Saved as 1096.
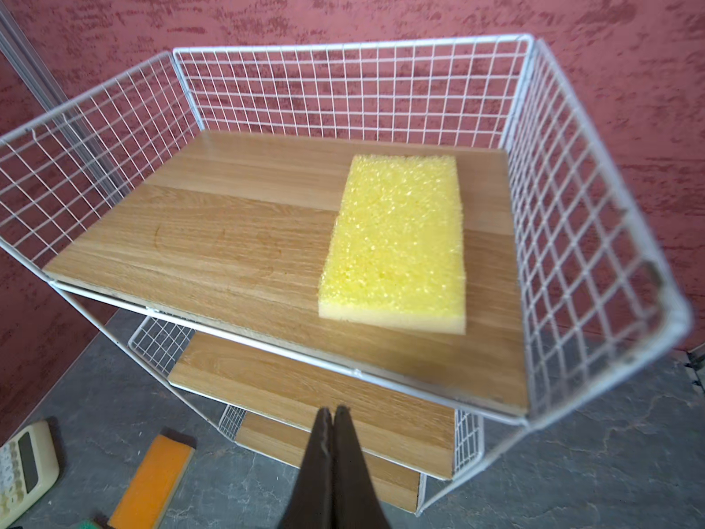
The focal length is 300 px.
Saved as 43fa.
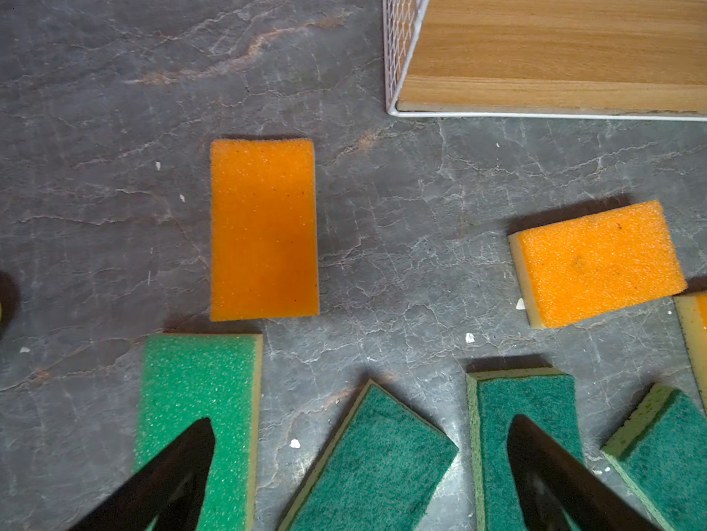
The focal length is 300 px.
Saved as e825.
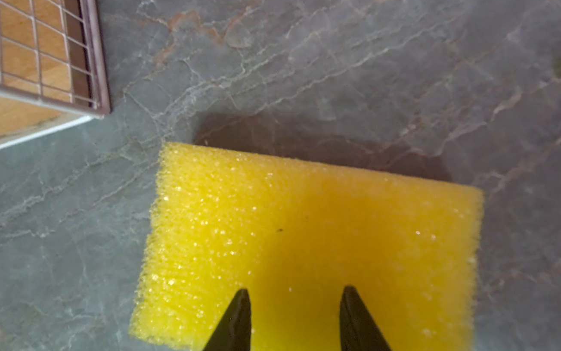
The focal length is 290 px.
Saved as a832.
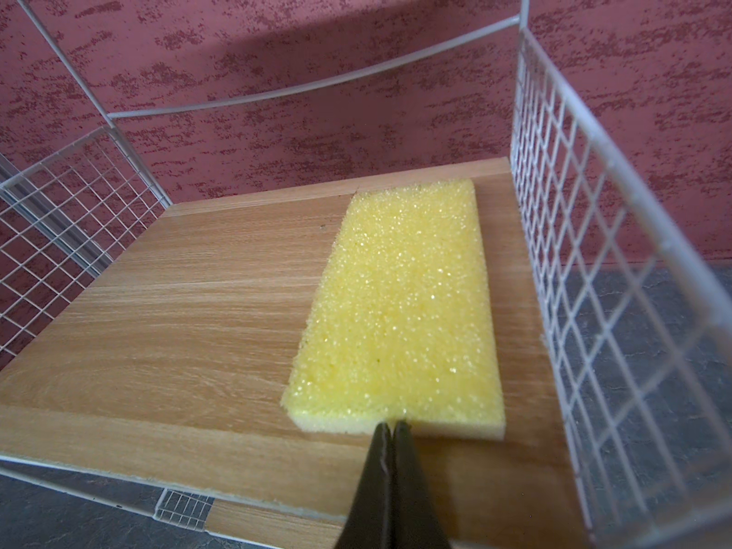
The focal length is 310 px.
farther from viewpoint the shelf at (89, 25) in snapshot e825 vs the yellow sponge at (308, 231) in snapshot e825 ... shelf
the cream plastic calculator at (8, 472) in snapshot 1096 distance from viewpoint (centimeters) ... 44.8
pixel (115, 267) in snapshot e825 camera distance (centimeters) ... 14.0
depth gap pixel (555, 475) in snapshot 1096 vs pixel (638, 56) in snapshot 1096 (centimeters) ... 15.2
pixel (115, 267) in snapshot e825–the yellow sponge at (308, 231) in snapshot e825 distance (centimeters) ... 9.4
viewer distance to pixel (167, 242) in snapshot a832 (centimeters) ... 24.6
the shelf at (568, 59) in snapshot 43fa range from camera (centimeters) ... 23.9
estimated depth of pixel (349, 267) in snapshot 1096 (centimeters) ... 14.4
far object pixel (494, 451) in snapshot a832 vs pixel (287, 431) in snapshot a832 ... pixel (287, 431) in snapshot a832
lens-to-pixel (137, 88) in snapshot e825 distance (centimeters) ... 14.0
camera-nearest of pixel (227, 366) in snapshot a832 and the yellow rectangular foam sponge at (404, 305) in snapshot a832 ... yellow rectangular foam sponge at (404, 305) in snapshot a832
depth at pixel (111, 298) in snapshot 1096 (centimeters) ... 17.8
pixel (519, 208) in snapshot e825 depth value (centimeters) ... 11.0
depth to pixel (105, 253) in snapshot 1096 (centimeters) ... 19.0
